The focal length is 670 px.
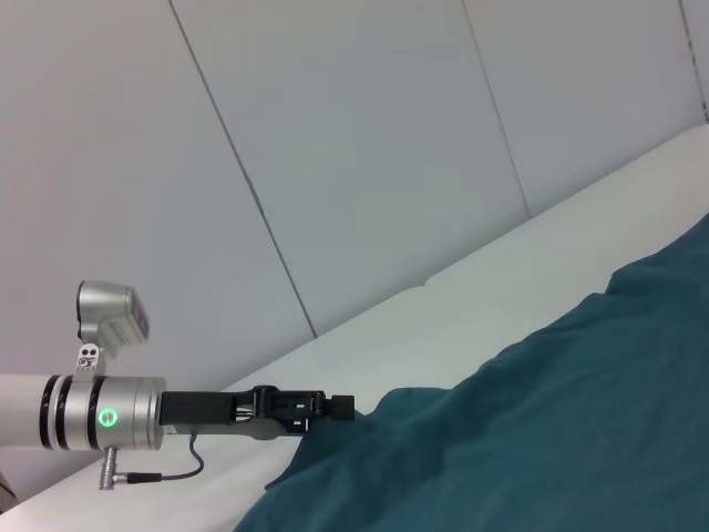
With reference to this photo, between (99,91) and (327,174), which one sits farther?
(327,174)

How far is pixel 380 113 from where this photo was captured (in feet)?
2.958

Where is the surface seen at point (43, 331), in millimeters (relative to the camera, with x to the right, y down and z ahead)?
(-360, 71, 770)

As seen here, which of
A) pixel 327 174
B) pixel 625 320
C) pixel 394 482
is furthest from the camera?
pixel 327 174

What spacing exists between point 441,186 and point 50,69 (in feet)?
1.680

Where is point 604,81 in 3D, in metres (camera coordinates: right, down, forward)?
(0.376, -0.290, 1.045)

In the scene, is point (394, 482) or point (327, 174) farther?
point (327, 174)

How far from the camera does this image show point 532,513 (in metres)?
0.404

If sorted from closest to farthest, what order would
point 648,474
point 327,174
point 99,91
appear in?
point 648,474 → point 99,91 → point 327,174

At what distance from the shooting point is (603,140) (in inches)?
41.81

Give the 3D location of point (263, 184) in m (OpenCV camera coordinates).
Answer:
(-0.124, -0.107, 0.849)

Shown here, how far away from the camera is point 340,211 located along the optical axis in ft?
2.941

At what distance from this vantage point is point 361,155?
0.898 meters

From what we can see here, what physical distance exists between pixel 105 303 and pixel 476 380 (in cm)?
30.5

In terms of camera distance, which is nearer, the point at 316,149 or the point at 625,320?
the point at 625,320

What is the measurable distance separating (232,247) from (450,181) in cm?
32.8

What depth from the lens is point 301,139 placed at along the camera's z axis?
0.863 metres

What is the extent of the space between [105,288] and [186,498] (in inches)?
8.32

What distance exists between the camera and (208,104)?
31.90 inches

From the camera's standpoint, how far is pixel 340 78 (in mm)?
872

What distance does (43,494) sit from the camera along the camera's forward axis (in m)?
0.749

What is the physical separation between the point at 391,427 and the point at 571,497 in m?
0.172

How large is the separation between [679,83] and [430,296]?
1.970 feet
